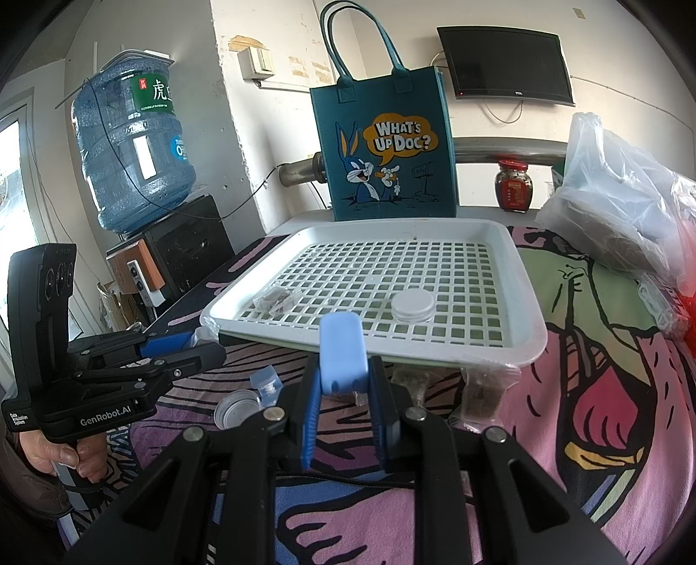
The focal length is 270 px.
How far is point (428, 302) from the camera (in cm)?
22.2
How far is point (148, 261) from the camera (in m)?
0.404
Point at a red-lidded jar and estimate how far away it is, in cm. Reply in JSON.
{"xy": [513, 183], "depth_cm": 40.9}
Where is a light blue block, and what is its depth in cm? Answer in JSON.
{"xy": [342, 342], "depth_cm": 11.6}
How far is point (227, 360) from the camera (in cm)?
24.3
